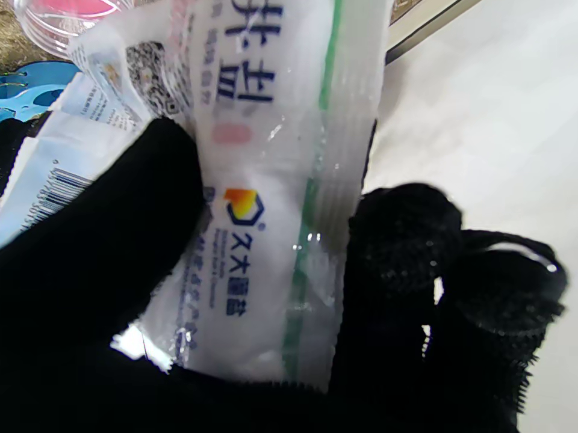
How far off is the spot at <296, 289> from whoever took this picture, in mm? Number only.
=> 70
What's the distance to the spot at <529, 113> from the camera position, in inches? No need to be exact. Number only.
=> 16
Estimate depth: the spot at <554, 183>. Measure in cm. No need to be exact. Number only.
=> 38
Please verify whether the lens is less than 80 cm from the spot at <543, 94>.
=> yes
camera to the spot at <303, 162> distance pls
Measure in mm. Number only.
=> 69
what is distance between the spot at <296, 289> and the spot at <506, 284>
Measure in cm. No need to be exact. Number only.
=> 4
